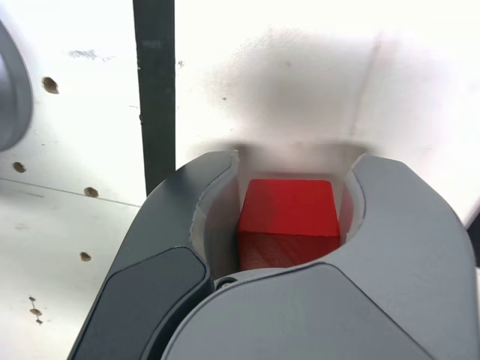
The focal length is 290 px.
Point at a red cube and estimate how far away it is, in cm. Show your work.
Location: (287, 229)
Endpoints: (237, 225), (336, 218)
Apparent span = sqrt((336 - 237)^2 + (225 - 218)^2) = 99 px
Actual span ≈ 4.0 cm
Distance from the camera = focal length * actual span / apparent span = 290 * 4.0 / 99 = 11.7 cm
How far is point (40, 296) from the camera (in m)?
0.27
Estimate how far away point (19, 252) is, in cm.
24.2
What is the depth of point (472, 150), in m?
0.14
